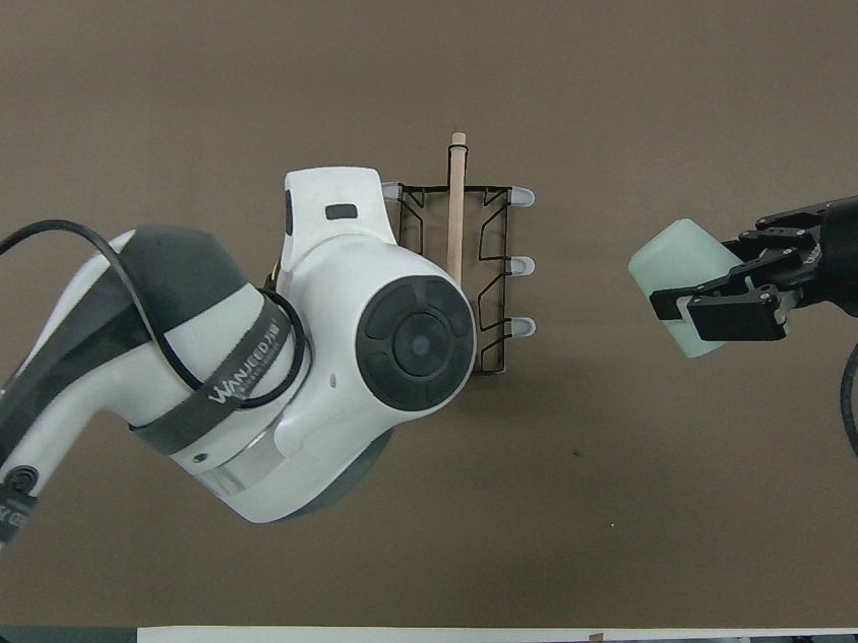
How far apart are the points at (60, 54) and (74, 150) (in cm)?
12.8
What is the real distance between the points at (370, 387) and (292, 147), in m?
0.60
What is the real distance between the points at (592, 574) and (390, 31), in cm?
71.0
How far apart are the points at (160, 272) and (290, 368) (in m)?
0.08
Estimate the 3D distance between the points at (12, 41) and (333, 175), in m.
0.68
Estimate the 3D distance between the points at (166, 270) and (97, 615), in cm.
67.7
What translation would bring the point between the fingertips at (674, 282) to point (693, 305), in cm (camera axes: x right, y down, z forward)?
-1.3, 1.4, -7.7
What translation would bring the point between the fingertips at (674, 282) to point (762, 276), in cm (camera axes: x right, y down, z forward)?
2.8, -0.5, -8.6
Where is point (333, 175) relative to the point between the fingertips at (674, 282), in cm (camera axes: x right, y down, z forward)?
-25.0, -7.4, -5.7
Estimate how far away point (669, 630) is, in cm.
81.3
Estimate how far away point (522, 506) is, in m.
0.83
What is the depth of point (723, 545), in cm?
81.9
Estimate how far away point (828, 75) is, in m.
0.89
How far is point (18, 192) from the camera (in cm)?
87.5
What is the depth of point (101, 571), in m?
0.81
